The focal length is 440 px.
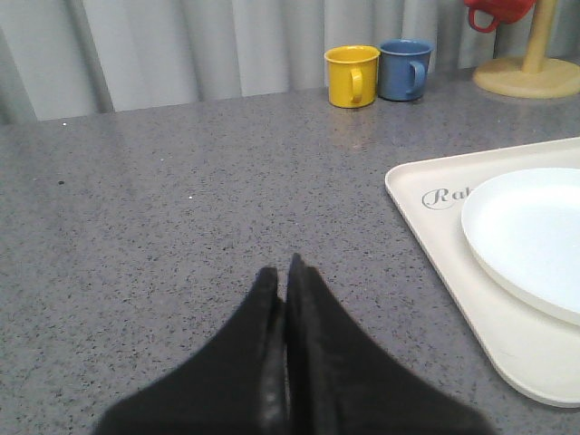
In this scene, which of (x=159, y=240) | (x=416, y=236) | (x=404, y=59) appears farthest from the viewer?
(x=404, y=59)

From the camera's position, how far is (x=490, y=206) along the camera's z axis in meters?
0.39

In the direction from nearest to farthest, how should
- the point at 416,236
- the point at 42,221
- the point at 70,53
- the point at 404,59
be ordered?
1. the point at 416,236
2. the point at 42,221
3. the point at 404,59
4. the point at 70,53

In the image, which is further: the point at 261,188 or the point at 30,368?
the point at 261,188

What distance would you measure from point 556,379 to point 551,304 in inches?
1.82

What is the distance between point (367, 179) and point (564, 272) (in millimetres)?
198

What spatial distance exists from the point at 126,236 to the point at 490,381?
320 mm

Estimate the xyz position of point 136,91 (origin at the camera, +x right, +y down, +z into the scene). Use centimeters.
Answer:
(-23.4, -16.1, 67.7)

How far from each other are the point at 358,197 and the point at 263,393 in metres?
0.38

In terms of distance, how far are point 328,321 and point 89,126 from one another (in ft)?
2.13

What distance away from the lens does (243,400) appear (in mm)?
61

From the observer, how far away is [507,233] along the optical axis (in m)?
0.37

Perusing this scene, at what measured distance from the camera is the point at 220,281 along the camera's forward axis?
356 mm

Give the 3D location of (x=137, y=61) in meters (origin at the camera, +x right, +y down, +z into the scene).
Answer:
(-0.224, -0.199, 0.653)

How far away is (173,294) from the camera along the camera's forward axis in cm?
34.9

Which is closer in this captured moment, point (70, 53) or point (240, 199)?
point (240, 199)

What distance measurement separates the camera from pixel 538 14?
60.4 centimetres

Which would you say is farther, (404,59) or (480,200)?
(404,59)

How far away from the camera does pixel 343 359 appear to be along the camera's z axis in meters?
0.07

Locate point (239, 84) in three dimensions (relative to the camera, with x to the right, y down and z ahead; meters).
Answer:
(-0.080, -0.178, 0.701)

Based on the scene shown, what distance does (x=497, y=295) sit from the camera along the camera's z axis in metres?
0.32

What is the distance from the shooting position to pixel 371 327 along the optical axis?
306 mm

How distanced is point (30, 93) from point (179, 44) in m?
0.23
